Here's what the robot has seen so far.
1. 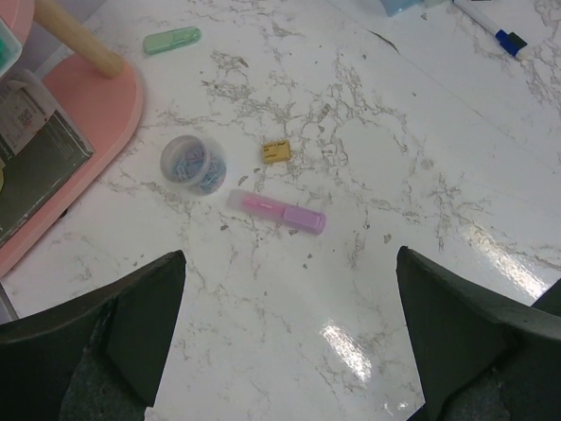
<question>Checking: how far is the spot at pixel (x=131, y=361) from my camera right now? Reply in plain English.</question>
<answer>I'd estimate 10.2 cm.</answer>
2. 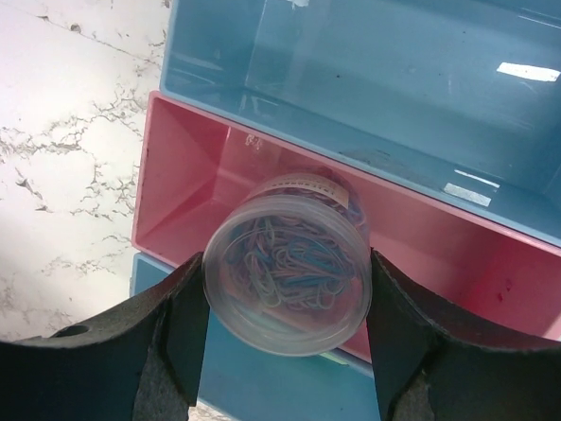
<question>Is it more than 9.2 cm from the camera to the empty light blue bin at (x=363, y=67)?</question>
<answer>yes</answer>
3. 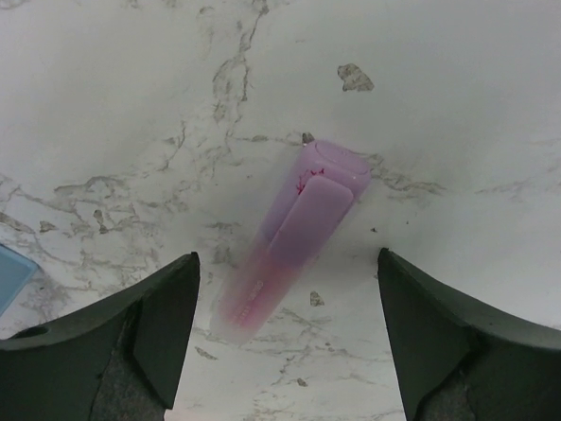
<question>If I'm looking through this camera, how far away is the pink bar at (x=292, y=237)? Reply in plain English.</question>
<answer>Approximately 13.4 cm.</answer>
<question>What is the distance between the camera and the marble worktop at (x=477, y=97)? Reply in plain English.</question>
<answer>Estimated at 10.2 cm.</answer>
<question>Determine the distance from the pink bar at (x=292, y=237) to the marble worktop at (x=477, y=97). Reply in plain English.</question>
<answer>roughly 7.4 cm</answer>
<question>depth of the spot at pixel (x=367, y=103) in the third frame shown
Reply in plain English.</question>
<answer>Somewhere near 10.9 cm.</answer>
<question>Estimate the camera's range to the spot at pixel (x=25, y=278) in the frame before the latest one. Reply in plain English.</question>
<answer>33.5 cm, roughly.</answer>
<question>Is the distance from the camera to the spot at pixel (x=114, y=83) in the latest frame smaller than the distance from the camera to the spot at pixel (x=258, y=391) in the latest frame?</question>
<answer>yes</answer>
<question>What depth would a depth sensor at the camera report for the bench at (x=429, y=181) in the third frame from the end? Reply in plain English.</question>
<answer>I'd estimate 39.4 cm.</answer>
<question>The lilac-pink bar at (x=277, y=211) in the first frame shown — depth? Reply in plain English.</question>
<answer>It's 42.4 cm away.</answer>
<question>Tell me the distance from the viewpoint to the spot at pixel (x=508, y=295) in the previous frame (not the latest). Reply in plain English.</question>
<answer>Around 15.7 cm.</answer>
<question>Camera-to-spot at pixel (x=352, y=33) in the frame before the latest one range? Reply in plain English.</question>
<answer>Close to 17.5 cm.</answer>
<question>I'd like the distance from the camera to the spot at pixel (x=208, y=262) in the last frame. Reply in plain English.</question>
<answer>16.8 cm from the camera.</answer>
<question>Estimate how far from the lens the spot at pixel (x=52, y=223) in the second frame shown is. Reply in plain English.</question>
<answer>The camera is 30.0 cm from the spot at pixel (x=52, y=223) in the second frame shown.</answer>
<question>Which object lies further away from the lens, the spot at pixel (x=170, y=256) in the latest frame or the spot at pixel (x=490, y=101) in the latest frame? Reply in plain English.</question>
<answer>The more distant is the spot at pixel (x=170, y=256) in the latest frame.</answer>
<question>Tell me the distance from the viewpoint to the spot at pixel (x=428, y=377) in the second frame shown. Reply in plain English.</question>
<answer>7.2 cm from the camera.</answer>
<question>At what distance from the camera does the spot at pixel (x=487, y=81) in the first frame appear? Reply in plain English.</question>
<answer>40.0 cm, roughly.</answer>
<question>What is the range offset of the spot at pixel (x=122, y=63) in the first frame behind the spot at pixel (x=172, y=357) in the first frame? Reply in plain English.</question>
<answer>That's about 7.7 cm.</answer>
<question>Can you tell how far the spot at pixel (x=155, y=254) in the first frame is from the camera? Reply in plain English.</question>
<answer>46.5 cm or so.</answer>
